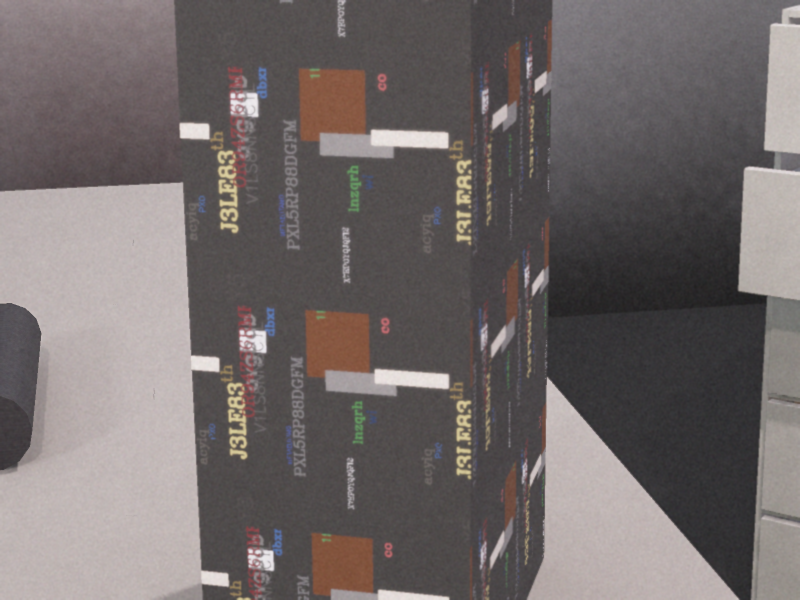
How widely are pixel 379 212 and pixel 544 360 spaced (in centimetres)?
11.6

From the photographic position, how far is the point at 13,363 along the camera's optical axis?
573mm

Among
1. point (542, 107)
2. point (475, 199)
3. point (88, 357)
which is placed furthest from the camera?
point (88, 357)

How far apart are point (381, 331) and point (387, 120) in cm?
4.6

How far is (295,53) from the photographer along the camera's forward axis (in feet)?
1.133

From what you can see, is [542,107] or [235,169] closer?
[235,169]

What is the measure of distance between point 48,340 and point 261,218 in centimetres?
34.5

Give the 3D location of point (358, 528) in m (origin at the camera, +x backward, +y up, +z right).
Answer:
(-0.372, -0.052, -0.009)

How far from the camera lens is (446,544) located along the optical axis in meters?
0.367

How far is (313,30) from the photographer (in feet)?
1.125

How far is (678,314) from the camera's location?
11.462ft

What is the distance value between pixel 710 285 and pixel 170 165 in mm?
1178

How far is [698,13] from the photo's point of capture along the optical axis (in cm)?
336.2

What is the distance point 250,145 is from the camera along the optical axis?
0.353 m

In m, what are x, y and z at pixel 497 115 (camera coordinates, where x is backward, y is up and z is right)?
(-0.367, 0.041, 0.022)

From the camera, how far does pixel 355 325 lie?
359 millimetres

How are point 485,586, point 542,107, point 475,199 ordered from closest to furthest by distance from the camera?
point 475,199
point 485,586
point 542,107

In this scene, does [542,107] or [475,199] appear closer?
[475,199]

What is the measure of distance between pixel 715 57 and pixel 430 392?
123.89 inches

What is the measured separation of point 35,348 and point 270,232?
278mm

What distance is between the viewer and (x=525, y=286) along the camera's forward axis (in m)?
0.415

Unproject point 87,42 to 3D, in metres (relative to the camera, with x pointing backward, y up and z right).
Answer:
(-3.151, 0.493, -0.598)
